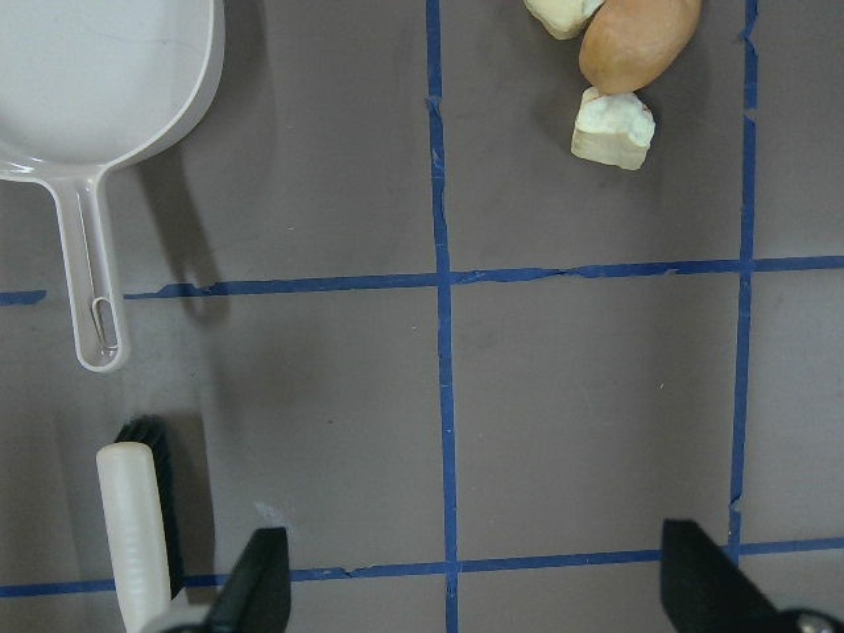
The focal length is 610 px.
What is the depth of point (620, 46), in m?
0.397
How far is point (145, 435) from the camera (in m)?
0.471
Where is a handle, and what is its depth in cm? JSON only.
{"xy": [98, 315], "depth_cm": 39.6}
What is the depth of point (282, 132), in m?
0.452
